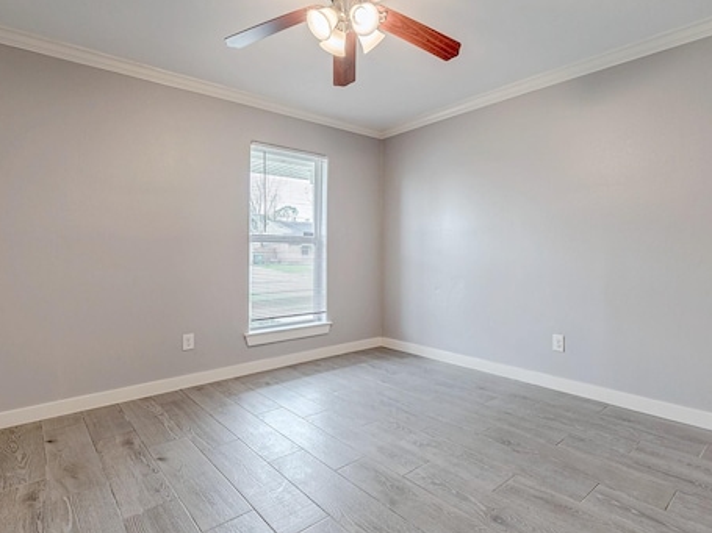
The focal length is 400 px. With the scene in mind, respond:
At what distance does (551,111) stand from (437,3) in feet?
4.42

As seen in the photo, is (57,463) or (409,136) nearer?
(57,463)

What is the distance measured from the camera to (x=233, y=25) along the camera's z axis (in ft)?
7.71

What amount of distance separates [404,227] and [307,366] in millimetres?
1673

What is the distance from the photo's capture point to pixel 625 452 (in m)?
2.01

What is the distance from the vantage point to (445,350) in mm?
3758

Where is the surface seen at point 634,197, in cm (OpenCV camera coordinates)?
(184, -45, 246)

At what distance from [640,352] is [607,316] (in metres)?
0.29

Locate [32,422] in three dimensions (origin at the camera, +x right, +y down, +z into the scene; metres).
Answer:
(-1.95, 0.94, 2.67)

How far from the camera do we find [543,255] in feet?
9.74

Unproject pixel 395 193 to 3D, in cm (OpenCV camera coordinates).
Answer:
(44, -80, 424)

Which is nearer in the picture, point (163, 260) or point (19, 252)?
point (19, 252)

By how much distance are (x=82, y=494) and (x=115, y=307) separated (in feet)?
4.48

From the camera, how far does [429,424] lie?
2.44 metres

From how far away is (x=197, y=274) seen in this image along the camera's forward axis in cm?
328

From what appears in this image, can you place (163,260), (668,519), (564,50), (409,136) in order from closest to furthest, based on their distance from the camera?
(668,519)
(564,50)
(163,260)
(409,136)

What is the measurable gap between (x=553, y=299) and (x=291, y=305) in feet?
7.49

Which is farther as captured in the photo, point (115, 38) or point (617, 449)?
point (115, 38)

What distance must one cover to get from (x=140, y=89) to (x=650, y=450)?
3.93 meters

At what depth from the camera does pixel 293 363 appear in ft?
12.3

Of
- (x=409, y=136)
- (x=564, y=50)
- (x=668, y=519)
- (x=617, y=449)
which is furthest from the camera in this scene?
(x=409, y=136)

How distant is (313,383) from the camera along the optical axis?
127 inches

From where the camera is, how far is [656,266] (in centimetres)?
239
